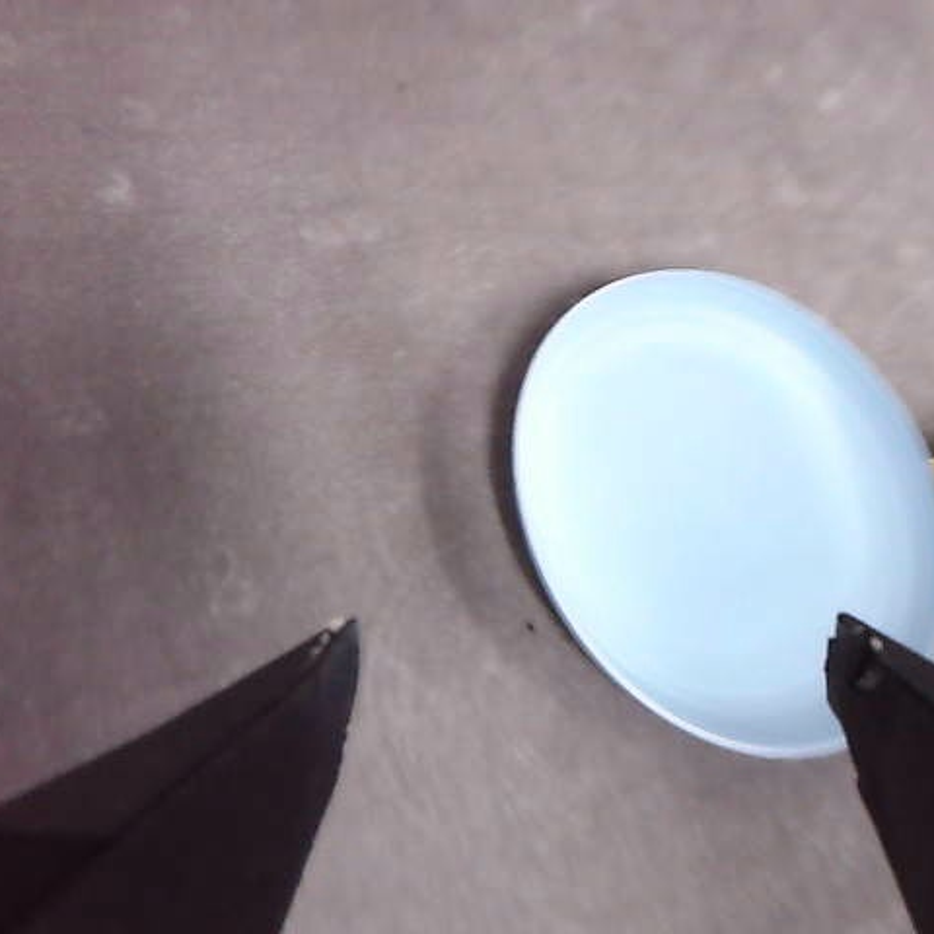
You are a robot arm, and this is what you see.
Operator: Is the plate at x=728, y=487 to the gripper's left or to its right? Tell me briefly.
Robot: right
Operator: How far must the end effector move forward until its tips are level with the plate at x=728, y=487? Tell me briefly.
Robot: 9.9 in.
